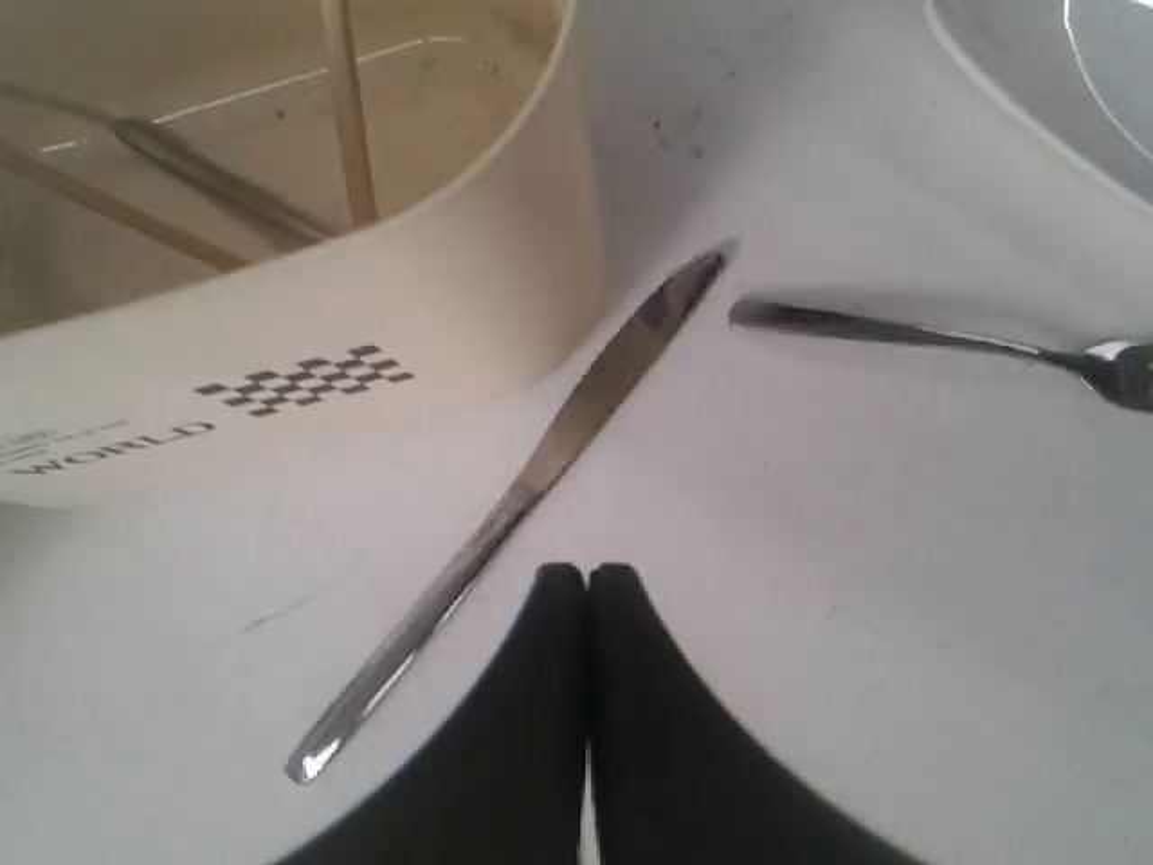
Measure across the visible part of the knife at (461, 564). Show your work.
Real size ≈ 21.5 cm
Edge pixels: (290, 777), (712, 252)
Size in the image = √((712 - 290)² + (777 - 252)²) = 674 px
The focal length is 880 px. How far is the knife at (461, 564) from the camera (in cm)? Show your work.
Depth = focal length · real size / size in the image = 880 · 21.5 / 674 = 28.1 cm
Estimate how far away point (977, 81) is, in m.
0.292
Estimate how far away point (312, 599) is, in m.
0.287
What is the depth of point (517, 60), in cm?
33.6
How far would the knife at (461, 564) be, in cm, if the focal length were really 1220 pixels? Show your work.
Depth = focal length · real size / size in the image = 1220 · 21.5 / 674 = 38.9 cm
